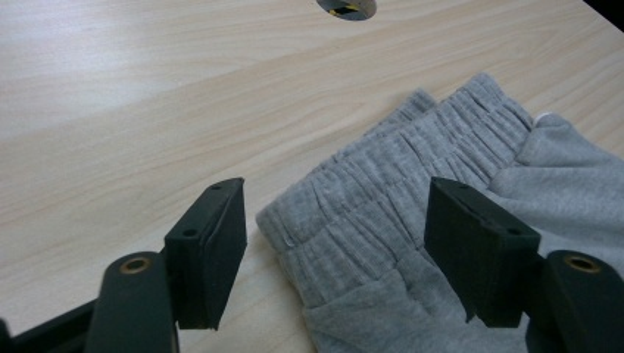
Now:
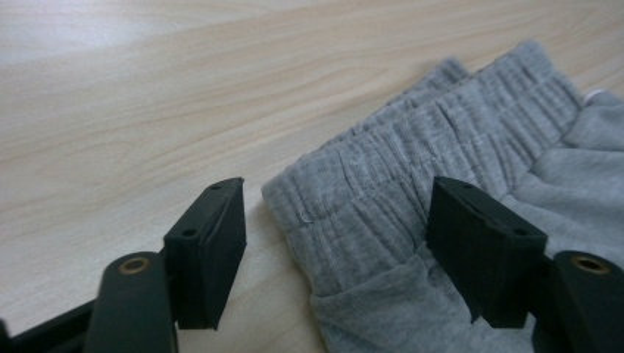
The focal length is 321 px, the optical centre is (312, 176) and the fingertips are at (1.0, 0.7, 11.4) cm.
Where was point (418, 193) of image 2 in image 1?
[396, 209]
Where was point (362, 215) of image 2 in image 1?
[335, 239]
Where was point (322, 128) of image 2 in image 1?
[307, 160]
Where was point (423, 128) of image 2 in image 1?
[392, 153]
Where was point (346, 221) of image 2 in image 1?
[321, 245]
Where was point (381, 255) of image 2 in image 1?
[353, 273]
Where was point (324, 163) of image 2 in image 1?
[300, 196]
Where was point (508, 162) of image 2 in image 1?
[465, 181]
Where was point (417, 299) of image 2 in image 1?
[387, 312]
